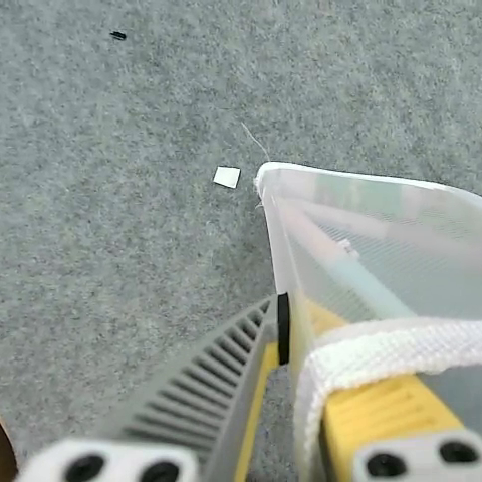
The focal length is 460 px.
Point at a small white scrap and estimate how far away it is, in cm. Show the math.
Location: (227, 178)
Opposite edges: (215, 173), (239, 179)
Size in the image = √((239 - 215)² + (179 - 173)²) = 25 px
Actual size ≈ 1.5 cm
Distance from the camera = focal length · actual size / size in the image = 460 · 1.5 / 25 = 27.6 cm
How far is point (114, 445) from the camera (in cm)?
7.2
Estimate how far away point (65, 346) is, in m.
0.263
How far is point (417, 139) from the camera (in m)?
0.309
